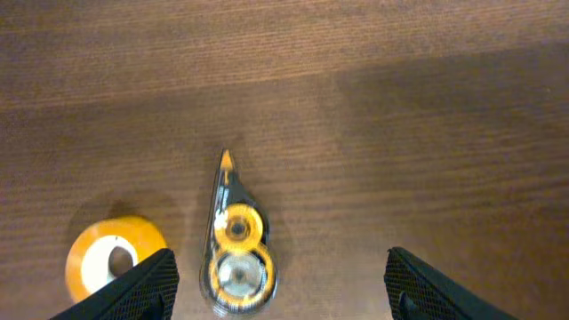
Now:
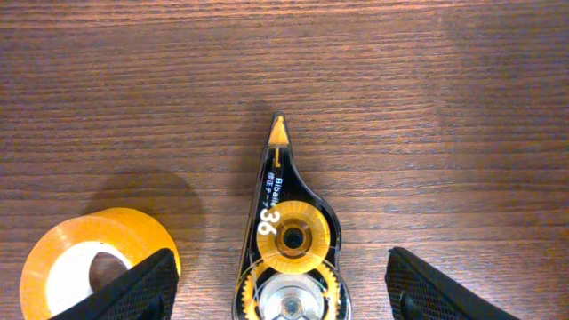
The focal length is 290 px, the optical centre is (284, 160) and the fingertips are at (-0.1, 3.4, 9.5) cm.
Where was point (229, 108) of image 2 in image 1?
[197, 146]
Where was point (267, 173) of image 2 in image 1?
[219, 187]
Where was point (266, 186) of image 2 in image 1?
[219, 195]
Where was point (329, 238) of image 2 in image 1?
[262, 228]
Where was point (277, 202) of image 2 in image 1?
[226, 205]
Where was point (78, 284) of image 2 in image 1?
[102, 269]
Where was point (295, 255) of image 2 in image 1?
[239, 240]
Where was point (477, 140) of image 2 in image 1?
[364, 157]
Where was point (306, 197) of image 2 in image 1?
[244, 201]
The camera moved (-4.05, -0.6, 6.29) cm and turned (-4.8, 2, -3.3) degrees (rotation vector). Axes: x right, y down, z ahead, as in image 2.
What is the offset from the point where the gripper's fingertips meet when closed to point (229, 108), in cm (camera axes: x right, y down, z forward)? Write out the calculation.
Same point in image 1: (197, 146)
Lens distortion: small
Corrected for the turn = (197, 146) rotated by (4.8, -2, 3.3) degrees = (187, 116)
Disparity in x = 187 - 229 = -42 px
Pixels from centre = 187 - 284 = -97 px
Depth = (focal length · move right - pixels from centre · move ahead) / disparity = (290 · (-4.05) - (-97) · 6.29) / (-42) = (-1174.5 - (-610.13)) / (-42) = -564.37 / (-42) = 13.4 cm
Right of the camera = (x - centre x) · depth / focal length = (229 - 284) · 13.4 / 290 = -2.5 cm
Down from the camera = (y - centre y) · depth / focal length = (108 - 160) · 13.4 / 290 = -2.4 cm
From the fingertips = (right, down, depth) - fingertips = (-2.5, -2.4, 13.4) - (-0.1, 3.4, 9.5) = (-2.4, -5.8, 3.9) cm
Would closing now pinch that exact spot? no
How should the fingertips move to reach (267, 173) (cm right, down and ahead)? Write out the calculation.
Same point in image 1: (219, 187)
Lens distortion: small
Corrected for the turn = (219, 187) rotated by (4.8, -2, 3.3) degrees = (208, 159)
Disparity in x = 208 - 267 = -59 px
Pixels from centre = 208 - 284 = -76 px
Depth = (focal length · move right - pixels from centre · move ahead) / disparity = (290 · (-4.05) - (-76) · 6.29) / (-59) = (-1174.5 - (-478.04)) / (-59) = -696.46 / (-59) = 11.8 cm
Right of the camera = (x - centre x) · depth / focal length = (267 - 284) · 11.8 / 290 = -0.7 cm
Down from the camera = (y - centre y) · depth / focal length = (173 - 160) · 11.8 / 290 = 0.5 cm
From the fingertips = (right, down, depth) - fingertips = (-0.7, 0.5, 11.8) - (-0.1, 3.4, 9.5) = (-0.6, -2.9, 2.3) cm
Would closing now pinch that exact spot? no
